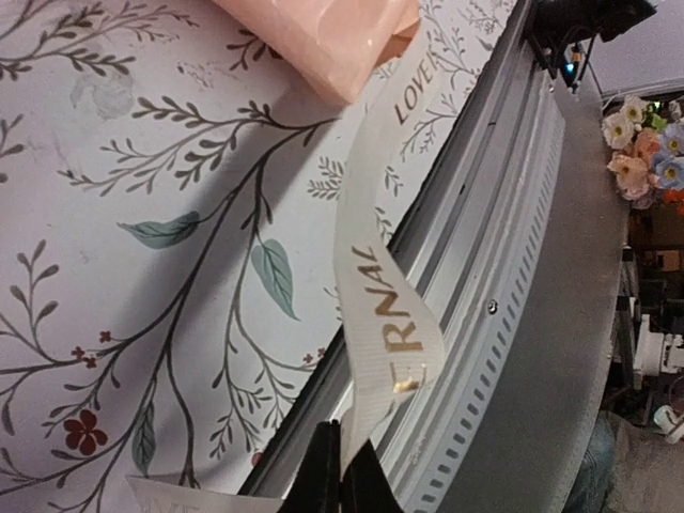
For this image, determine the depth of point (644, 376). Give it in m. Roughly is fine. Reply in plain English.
In this image, the depth of point (644, 376) is roughly 0.62m.
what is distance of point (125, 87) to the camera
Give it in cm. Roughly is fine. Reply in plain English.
In camera coordinates, point (125, 87) has a depth of 10cm.
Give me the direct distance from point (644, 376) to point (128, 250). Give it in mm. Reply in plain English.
The vector from point (644, 376) to point (128, 250) has a length of 998mm.
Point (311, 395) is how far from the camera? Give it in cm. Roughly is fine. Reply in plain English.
Point (311, 395) is at a depth of 15cm.
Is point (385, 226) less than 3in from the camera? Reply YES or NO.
NO
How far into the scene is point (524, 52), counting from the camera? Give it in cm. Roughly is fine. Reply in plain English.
Looking through the camera, point (524, 52) is about 31cm away.
